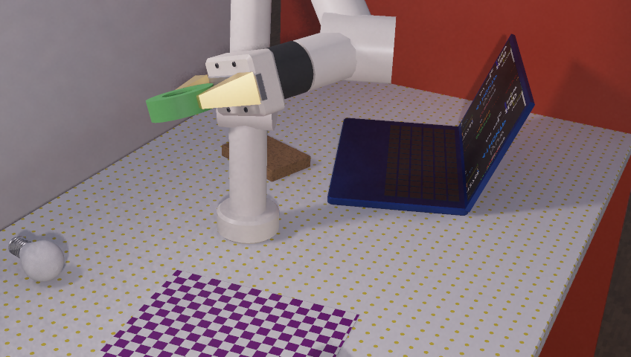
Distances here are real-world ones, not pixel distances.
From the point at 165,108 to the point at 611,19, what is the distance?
1.024 m

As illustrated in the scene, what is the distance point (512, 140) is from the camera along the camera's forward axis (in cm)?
124.2

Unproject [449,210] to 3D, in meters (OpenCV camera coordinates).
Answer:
(0.196, 0.046, 1.302)

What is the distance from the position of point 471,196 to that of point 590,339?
672 millimetres

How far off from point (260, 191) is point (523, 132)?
1.946ft

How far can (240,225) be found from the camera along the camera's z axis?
1197mm

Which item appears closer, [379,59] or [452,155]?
[379,59]

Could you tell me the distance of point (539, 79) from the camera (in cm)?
163.3

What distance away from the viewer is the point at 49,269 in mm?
1092

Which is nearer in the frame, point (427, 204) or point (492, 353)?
point (492, 353)

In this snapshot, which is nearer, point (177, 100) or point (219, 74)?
point (177, 100)

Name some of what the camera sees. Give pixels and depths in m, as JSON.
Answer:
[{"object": "laptop", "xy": [434, 151], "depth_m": 1.472}]

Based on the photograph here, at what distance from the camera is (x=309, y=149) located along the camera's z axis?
1488mm

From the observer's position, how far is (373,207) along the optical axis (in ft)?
4.310

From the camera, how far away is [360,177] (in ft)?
4.522

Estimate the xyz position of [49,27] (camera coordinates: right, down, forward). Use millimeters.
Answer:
(-399, -226, 1337)

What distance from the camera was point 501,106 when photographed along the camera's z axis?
134.2 centimetres

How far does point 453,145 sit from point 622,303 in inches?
56.29
